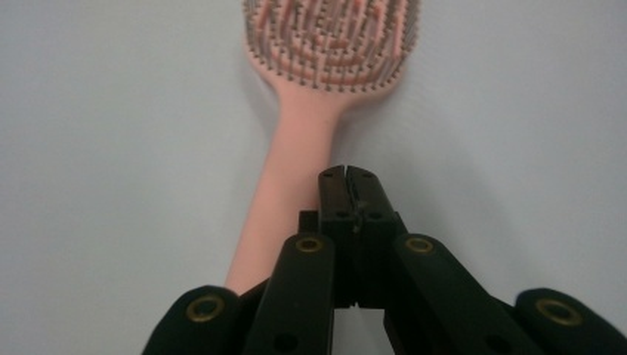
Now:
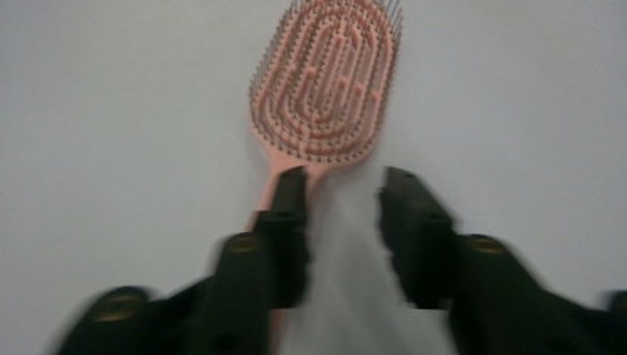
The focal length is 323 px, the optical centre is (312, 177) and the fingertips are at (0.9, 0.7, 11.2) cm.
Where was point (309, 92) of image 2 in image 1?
[319, 12]
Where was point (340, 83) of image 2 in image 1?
[355, 3]
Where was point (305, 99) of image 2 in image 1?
[314, 21]
